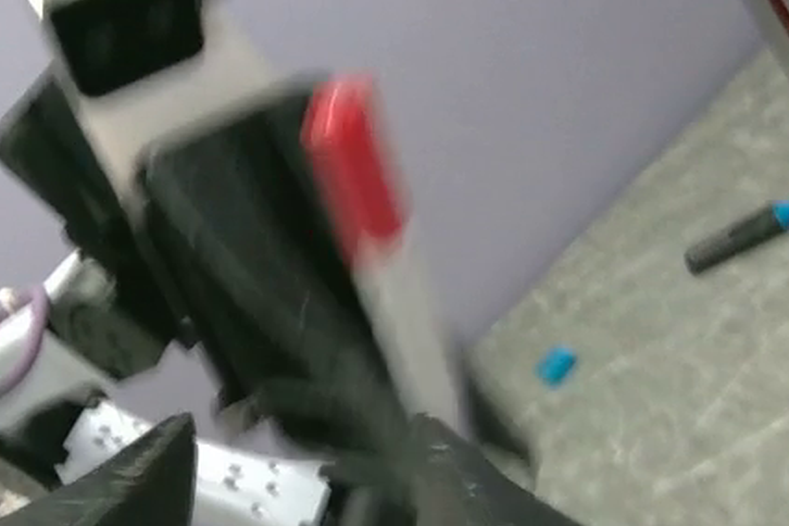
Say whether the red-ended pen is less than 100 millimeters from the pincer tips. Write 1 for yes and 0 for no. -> 1
